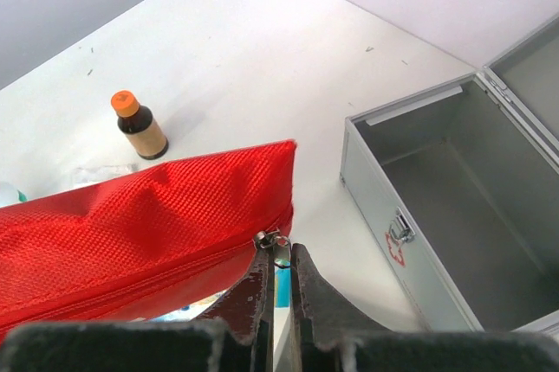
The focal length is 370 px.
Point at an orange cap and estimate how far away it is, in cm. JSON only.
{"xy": [125, 104], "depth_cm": 43.7}
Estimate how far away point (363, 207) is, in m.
0.43
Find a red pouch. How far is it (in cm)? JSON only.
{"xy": [118, 250], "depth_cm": 12.5}
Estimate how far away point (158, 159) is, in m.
0.52
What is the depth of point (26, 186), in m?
0.51
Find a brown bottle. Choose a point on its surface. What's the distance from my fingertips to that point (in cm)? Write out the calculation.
Where the fingertips would meet: at (283, 250), depth: about 14.9 cm
Brown bottle: at (138, 125), depth: about 45.9 cm
Forward = object depth - fingertip depth = 45.9 - 14.9 = 31.0 cm
Right of the fingertips: about -18.4 cm
Down from the fingertips: about -11.9 cm
Straight-line distance = sqrt(forward^2 + right^2 + down^2) = sqrt(31.0^2 + (-18.4)^2 + (-11.9)^2) = 38.0 cm
